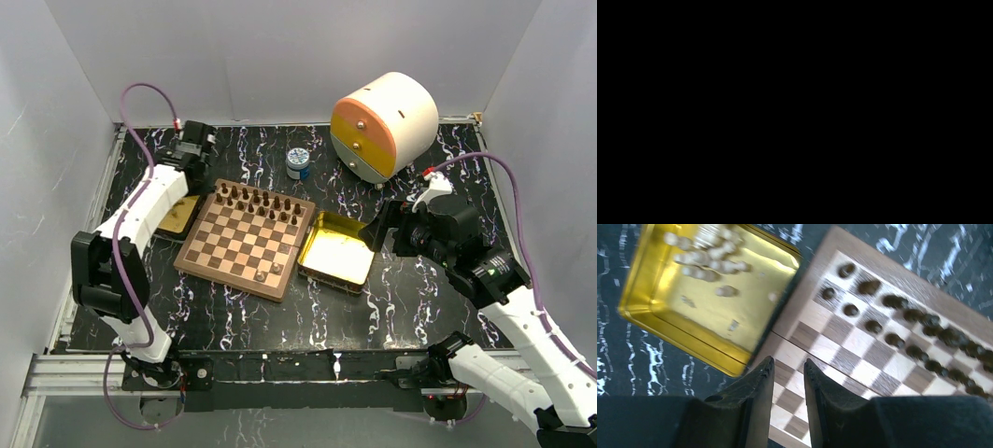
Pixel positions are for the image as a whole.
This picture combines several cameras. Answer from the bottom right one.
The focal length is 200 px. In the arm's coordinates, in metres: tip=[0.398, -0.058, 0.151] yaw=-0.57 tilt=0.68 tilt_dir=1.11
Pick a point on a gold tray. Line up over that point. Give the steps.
Gold tray: at (667, 317)
Spot straight below the gripper: (797, 335)
Offset right in the image ≈ -0.187 m
Offset up in the image ≈ 0.018 m
Image right, in the arm's axes = (cos(yaw), sin(yaw)) = (cos(-0.57), sin(-0.57)) = (0.842, -0.540)
Image up, in the arm's axes = (-sin(yaw), cos(yaw)) = (0.540, 0.842)
Move = offset right × image right + offset up × image up = -0.187 × (0.842, -0.540) + 0.018 × (0.540, 0.842) = (-0.148, 0.116) m
Target = tip + move = (0.398, -0.058) + (-0.148, 0.116) = (0.250, 0.058) m
Distance to move = √((-0.148)² + 0.116²) = 0.188 m
Lined up already (within 0.02 m)? 0.188 ≥ 0.02, so no
